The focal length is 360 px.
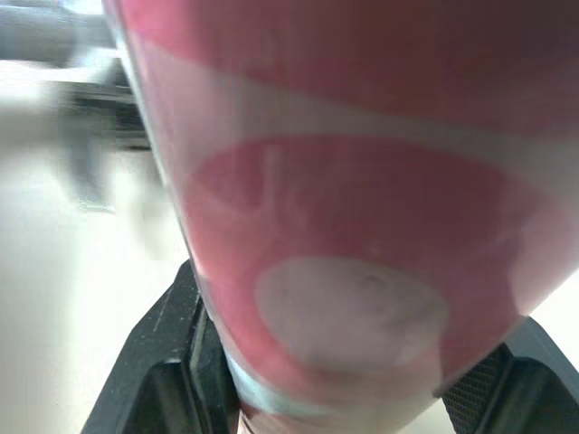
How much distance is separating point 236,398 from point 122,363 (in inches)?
0.93

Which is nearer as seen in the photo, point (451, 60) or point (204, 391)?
point (451, 60)

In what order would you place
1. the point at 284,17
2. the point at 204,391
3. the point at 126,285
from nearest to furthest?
1. the point at 284,17
2. the point at 204,391
3. the point at 126,285

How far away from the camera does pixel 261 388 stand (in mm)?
62

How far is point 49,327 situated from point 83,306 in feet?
0.05

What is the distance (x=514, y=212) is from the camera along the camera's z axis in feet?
0.15

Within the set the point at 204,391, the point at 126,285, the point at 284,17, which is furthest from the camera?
the point at 126,285

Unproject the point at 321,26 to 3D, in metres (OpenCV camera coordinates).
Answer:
(0.003, -0.020, 0.036)

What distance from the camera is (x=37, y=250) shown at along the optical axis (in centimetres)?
18.6

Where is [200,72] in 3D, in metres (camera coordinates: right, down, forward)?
(-0.011, -0.017, 0.042)

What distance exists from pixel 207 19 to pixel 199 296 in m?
0.05

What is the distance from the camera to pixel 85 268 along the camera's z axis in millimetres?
183

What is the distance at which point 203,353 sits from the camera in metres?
0.06

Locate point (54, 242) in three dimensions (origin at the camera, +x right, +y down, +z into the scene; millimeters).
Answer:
(-128, 13, 191)

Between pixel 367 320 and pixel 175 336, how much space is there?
0.03m

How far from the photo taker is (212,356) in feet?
0.20

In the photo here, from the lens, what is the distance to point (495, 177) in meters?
0.04

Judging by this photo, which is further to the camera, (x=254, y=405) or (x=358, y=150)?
(x=254, y=405)

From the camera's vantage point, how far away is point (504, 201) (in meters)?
0.04

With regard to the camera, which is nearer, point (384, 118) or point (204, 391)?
point (384, 118)

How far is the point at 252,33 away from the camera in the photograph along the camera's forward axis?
0.04 metres

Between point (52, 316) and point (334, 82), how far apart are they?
0.592 feet

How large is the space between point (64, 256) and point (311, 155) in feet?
0.62
